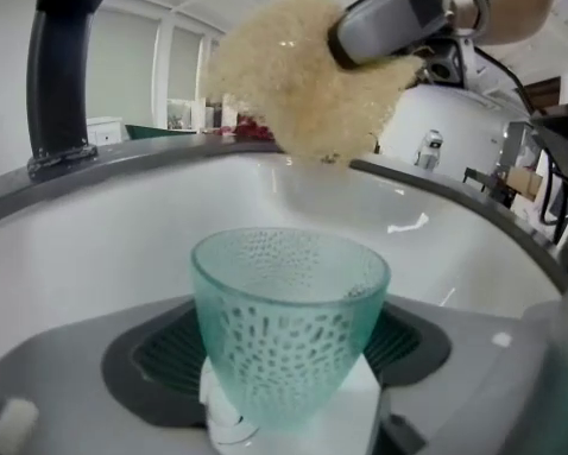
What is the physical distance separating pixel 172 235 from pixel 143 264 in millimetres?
31

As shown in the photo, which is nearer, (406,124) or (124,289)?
(124,289)

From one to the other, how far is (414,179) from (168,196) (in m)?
0.251

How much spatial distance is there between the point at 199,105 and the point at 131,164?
13.676 ft

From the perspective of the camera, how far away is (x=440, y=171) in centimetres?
314.5

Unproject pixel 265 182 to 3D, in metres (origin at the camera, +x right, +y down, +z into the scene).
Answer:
(-0.022, -0.053, 0.206)

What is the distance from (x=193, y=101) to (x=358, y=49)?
4.243 meters

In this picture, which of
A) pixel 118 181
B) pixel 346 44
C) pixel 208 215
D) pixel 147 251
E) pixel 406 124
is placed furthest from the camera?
pixel 406 124

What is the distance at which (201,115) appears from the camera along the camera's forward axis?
3137mm

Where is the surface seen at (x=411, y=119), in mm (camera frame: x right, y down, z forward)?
(2829, -2290, 3006)

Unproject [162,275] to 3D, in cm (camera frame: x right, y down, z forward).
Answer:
(-9.3, 3.9, 12.1)

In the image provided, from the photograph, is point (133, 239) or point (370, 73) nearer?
point (370, 73)

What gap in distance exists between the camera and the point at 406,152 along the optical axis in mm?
3430

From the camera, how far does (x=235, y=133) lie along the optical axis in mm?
248

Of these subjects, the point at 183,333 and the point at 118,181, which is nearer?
the point at 183,333

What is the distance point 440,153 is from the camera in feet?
9.756

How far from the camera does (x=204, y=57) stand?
249.4 cm

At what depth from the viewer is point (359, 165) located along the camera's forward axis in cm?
20.4

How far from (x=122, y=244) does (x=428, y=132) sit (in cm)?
477.8

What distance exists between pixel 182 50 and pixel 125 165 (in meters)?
4.155

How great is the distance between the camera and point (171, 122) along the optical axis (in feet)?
8.979

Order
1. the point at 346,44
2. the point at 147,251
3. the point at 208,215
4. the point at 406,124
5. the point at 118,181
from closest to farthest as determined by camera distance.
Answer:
1. the point at 346,44
2. the point at 118,181
3. the point at 147,251
4. the point at 208,215
5. the point at 406,124

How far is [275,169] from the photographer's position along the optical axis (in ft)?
0.700
